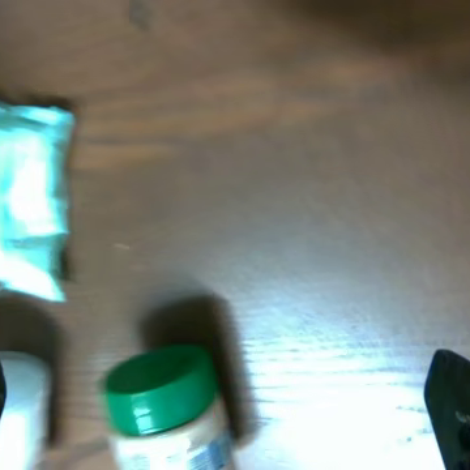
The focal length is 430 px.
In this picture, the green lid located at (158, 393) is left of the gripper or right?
Left
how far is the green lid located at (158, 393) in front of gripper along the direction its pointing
Approx. 95 millimetres
